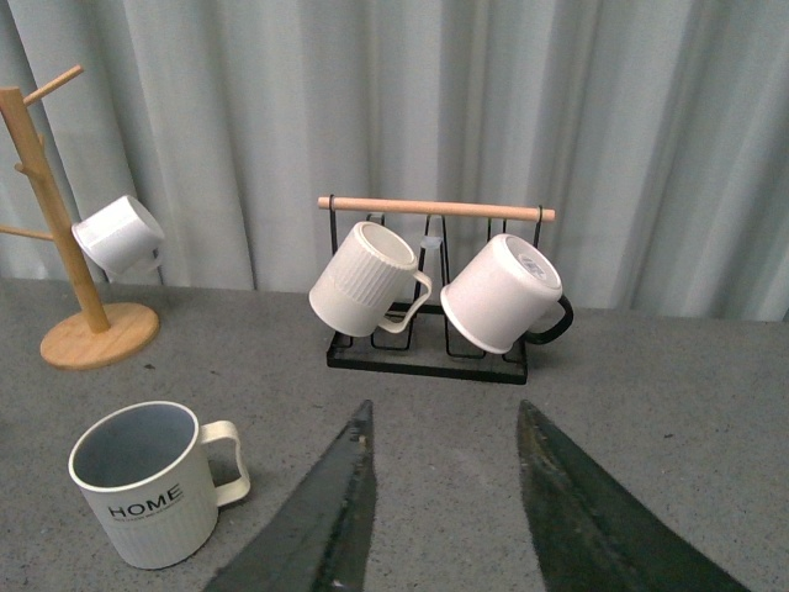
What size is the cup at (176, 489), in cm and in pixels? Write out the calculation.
Physical size ~ 11.8 cm
Edge pixels: (124, 407), (208, 539)
Size in pixels = sqrt((208 - 124)**2 + (539 - 407)**2) = 156 px
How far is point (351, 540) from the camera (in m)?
0.075
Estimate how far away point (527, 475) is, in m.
0.090
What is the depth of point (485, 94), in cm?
59.4
